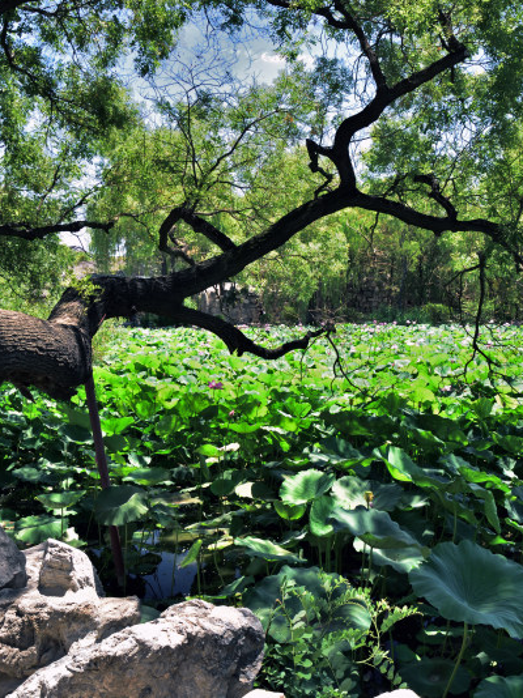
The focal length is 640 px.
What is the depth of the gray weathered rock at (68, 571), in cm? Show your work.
Edge pixels: (27, 587), (103, 587)
Actual span ≈ 23.2 cm
Span in pixels = 103 - 27 = 76 px
Depth = focal length * actual span / span in pixels = 640 * 23.2 / 76 = 195.4 cm
